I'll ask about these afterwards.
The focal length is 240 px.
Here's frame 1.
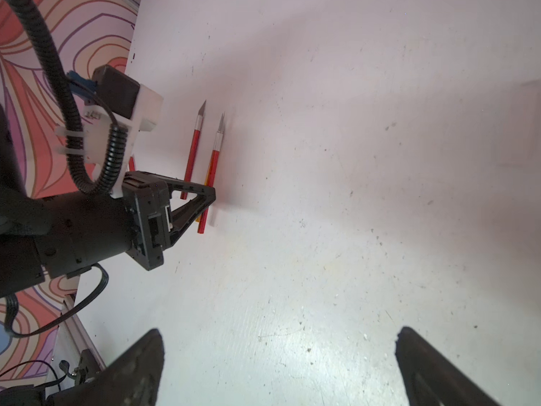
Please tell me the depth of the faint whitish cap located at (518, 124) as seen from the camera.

About 5.6 inches

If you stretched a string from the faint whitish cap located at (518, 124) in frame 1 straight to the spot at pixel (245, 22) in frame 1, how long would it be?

About 12.7 inches

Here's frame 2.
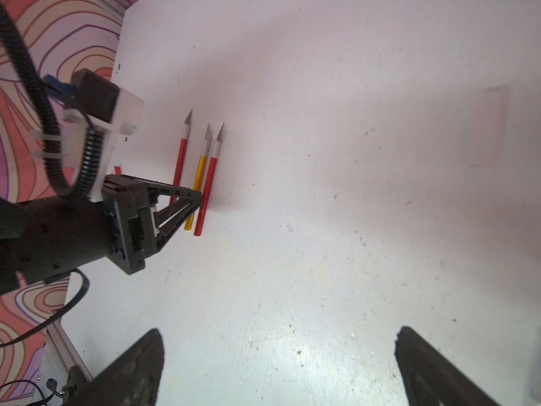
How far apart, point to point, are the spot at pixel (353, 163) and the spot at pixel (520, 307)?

About 5.4 inches

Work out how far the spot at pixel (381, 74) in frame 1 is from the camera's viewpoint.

About 7.9 inches

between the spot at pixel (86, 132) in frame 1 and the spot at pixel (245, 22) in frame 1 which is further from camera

The spot at pixel (245, 22) in frame 1

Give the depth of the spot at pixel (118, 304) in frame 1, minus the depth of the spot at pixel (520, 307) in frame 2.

12.1 inches

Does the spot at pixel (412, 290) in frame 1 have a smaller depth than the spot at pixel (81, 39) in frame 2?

Yes

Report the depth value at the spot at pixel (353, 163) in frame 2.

About 8.1 inches

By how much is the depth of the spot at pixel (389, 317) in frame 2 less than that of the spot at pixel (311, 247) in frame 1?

1.9 inches

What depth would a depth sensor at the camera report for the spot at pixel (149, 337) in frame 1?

About 3.3 inches

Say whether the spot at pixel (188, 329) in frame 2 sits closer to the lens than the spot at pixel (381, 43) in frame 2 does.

No

